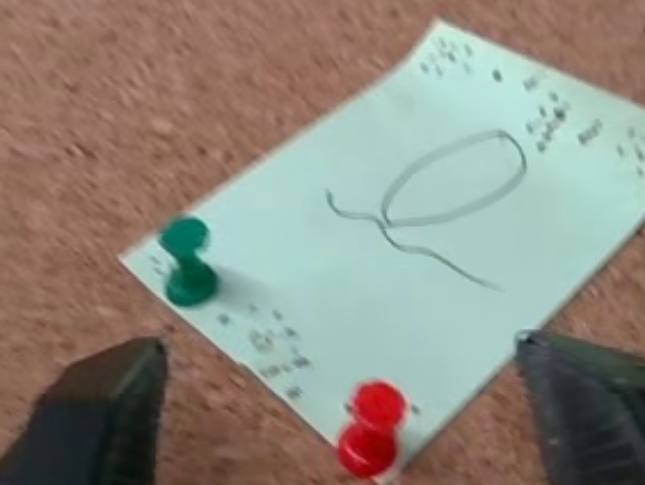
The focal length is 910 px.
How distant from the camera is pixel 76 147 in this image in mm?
146

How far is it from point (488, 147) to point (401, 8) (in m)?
0.04

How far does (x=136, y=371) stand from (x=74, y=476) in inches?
0.84

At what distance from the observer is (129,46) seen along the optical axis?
0.541 feet

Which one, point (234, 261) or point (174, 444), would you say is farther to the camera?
point (234, 261)

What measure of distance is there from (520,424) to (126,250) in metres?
0.06

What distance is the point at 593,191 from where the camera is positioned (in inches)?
5.69

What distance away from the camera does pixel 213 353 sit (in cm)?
12.1

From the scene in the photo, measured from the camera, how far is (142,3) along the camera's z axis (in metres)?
0.17

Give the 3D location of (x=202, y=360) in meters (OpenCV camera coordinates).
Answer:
(-0.016, 0.016, 0.120)

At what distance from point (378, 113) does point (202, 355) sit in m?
0.06

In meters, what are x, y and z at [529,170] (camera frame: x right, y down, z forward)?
(0.033, -0.011, 0.148)

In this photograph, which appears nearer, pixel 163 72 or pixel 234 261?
pixel 234 261

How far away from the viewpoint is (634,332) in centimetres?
12.8

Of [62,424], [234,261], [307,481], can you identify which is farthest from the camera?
[234,261]

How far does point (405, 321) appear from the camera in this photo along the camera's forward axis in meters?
0.13

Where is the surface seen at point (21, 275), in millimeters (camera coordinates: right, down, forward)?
(-44, 5, 128)

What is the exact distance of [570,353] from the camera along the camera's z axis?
10.2 centimetres

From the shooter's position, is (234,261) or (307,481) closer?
(307,481)

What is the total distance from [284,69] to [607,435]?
0.10m

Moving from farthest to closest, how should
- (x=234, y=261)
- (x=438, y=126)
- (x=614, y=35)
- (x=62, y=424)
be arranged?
1. (x=614, y=35)
2. (x=438, y=126)
3. (x=234, y=261)
4. (x=62, y=424)

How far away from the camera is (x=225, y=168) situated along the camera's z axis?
0.15 m

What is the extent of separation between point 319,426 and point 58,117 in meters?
0.07
